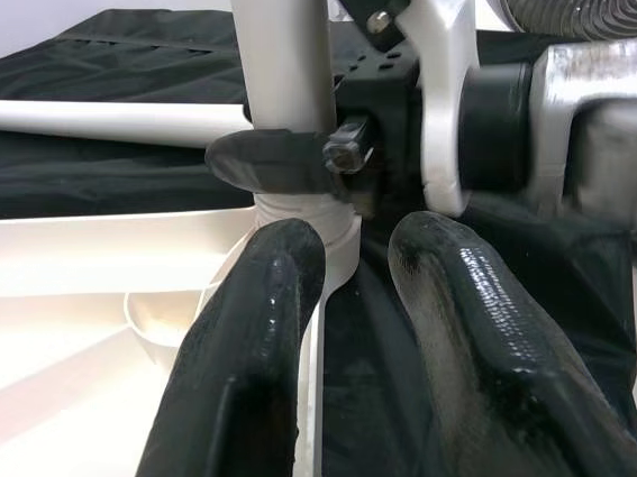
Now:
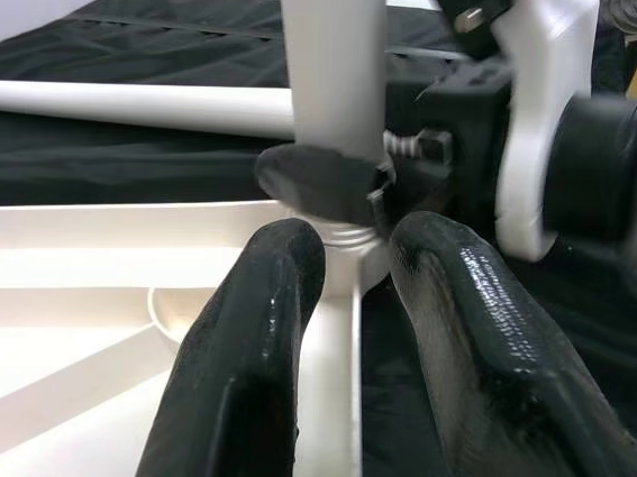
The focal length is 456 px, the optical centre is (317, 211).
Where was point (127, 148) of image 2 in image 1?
[113, 164]
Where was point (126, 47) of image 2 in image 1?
[115, 66]
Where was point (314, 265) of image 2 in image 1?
on the gripper
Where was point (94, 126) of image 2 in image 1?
[82, 143]
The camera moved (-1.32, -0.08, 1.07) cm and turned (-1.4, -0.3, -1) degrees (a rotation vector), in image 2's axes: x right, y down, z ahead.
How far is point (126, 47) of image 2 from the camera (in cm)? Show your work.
In image 1: (115, 66)
Lens distortion: small
Corrected for the turn = (115, 66) rotated by (1.4, 0.3, 1) degrees = (119, 50)
Parallax in x = 119 − 126 = -7 px, too small to triangulate
Depth ≈ 49.4 cm
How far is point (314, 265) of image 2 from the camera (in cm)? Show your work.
In image 1: it moves with the camera, so can't triangulate
Depth ≈ 9.2 cm
